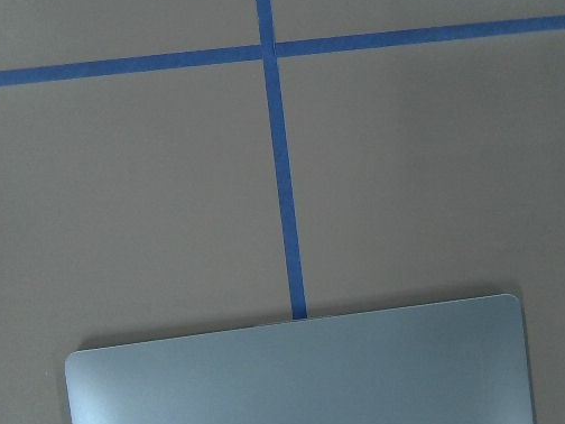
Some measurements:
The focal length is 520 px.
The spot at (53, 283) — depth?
34.3cm.
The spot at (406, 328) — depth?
34.7cm.
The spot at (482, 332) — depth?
35.0cm.
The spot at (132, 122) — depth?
34.9cm.
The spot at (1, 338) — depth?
34.0cm.
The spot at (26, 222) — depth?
34.3cm.
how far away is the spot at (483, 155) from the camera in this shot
36.3cm.
